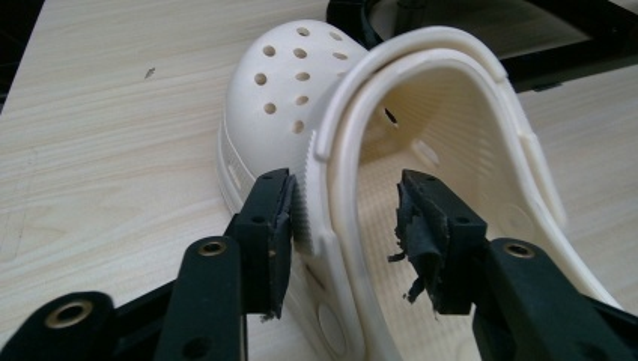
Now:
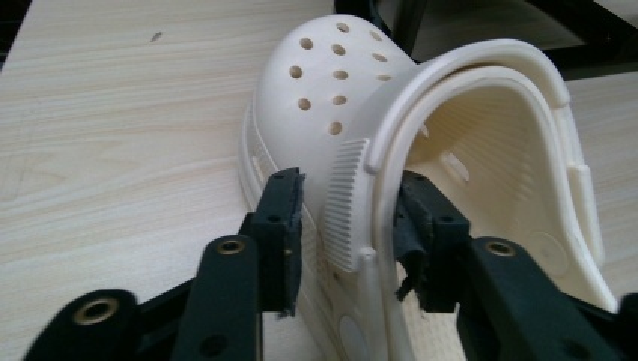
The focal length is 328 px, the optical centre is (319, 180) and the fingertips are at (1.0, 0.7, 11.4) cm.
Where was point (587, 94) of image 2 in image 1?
[599, 90]
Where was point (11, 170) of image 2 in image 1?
[10, 228]
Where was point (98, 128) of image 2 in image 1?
[96, 174]
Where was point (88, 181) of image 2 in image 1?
[88, 232]
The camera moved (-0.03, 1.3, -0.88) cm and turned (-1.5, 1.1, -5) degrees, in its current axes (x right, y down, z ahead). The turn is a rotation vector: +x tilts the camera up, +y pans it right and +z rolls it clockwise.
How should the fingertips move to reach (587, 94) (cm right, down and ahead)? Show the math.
Match in image 1: (599, 90)
Lens distortion: small, but the parallax is too slight for a reliable depth
Depth by eye ~ 26.3 cm
Right of the camera ~ 21.8 cm
Down from the camera ~ -7.1 cm
From the fingertips = (right, down, depth) - fingertips = (21.8, -7.1, 26.3) - (1.0, 0.7, 11.4) = (20.8, -7.8, 14.9) cm
Would the fingertips close on that exact spot? no
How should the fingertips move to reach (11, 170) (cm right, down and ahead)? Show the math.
Match in image 1: (10, 228)
Lens distortion: small
Corrected for the turn = (10, 228) rotated by (1.5, -1.1, 5) degrees = (-4, 192)
Parallax in y = 192 - 170 = 22 px
Pixels from centre = 192 - 180 = 12 px
Depth = (focal length * move down - pixels from centre * move ahead) / parallax = (328 * 1.3 - 12 * (-0.88)) / 22 = (426.4 - (-10.56)) / 22 = 436.96 / 22 = 19.9 cm
Right of the camera ~ -18.9 cm
Down from the camera ~ -0.6 cm
From the fingertips = (right, down, depth) - fingertips = (-18.9, -0.6, 19.9) - (1.0, 0.7, 11.4) = (-19.9, -1.3, 8.5) cm
Would the fingertips close on that exact spot? no
